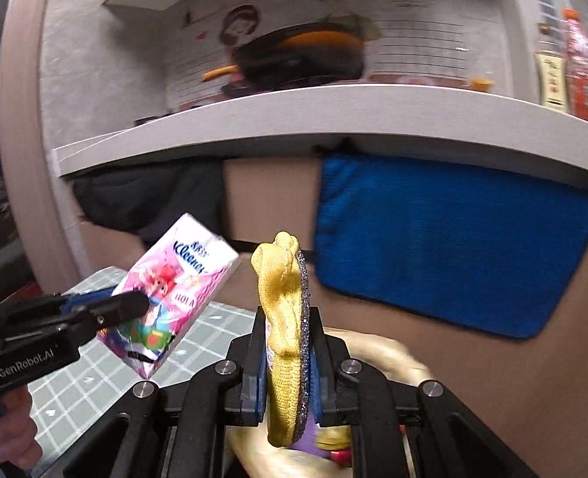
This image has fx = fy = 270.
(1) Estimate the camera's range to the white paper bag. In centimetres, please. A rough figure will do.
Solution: This photo doesn't show any white paper bag.
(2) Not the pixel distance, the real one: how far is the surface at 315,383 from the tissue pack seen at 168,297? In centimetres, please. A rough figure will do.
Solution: Estimated: 14 cm.
